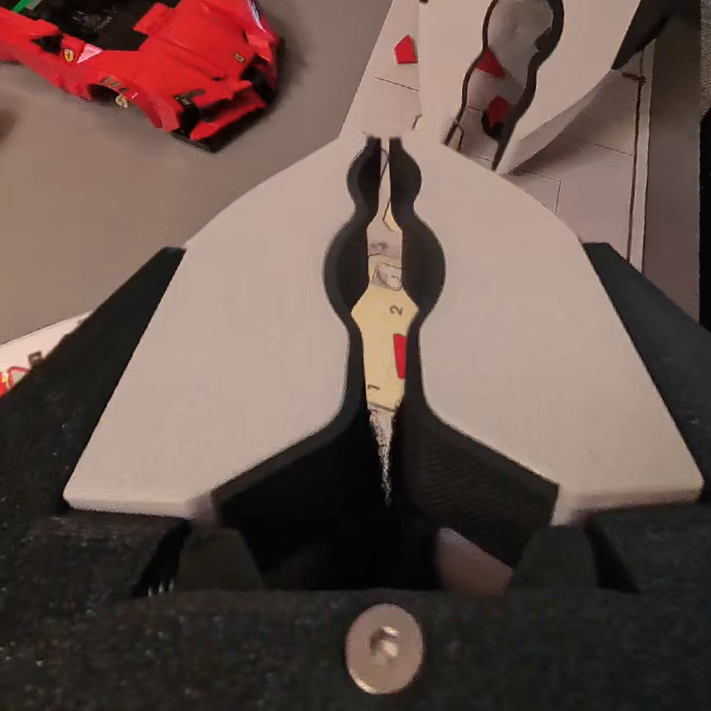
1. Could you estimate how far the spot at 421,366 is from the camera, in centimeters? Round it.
That's 8 cm.
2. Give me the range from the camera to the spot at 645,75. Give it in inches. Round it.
About 11 in from the camera.
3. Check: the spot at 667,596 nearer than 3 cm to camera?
No
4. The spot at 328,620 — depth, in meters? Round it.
It's about 0.06 m away.
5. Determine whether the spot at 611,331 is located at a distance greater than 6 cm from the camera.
Yes
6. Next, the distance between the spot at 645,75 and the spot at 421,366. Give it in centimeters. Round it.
Roughly 27 cm.
